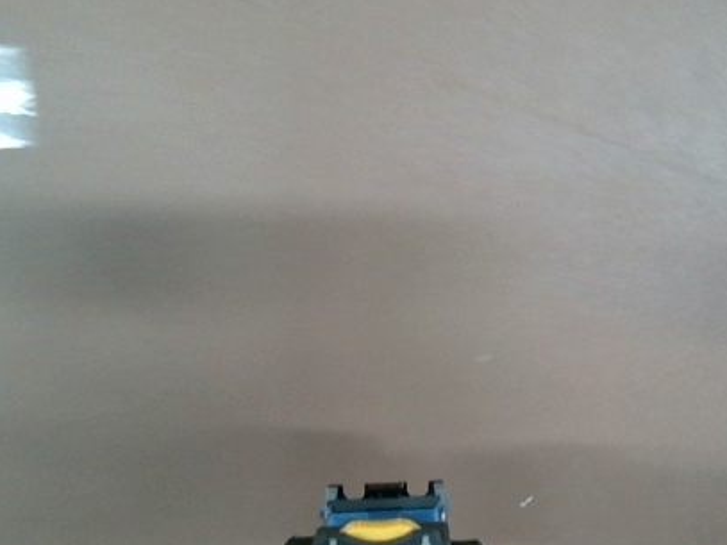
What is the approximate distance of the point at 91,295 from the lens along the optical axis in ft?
0.751

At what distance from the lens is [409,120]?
21.1 cm

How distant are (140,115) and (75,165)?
0.085 ft

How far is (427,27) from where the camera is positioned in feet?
0.682

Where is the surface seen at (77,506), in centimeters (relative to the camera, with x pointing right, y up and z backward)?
(-9.6, -7.9, -23.8)

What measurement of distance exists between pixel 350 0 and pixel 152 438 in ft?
0.497

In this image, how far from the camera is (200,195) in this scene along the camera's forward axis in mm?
221

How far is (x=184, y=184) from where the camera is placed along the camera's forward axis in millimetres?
221

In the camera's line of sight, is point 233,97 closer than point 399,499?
No

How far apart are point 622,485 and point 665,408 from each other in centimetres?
2.9

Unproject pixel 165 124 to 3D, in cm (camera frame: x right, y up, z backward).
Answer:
(-6.0, 4.5, -22.0)

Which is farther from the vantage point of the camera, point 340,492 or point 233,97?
point 233,97

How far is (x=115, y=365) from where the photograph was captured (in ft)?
0.757

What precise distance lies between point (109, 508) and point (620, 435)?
172mm

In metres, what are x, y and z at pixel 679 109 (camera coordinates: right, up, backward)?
(0.095, 0.049, -0.202)

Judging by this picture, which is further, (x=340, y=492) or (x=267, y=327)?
(x=267, y=327)

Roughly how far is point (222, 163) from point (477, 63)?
83 mm

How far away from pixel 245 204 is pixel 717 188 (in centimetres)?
14.5

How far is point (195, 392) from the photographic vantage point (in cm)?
22.9

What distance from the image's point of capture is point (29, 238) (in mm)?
229

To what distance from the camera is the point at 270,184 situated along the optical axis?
0.218 metres
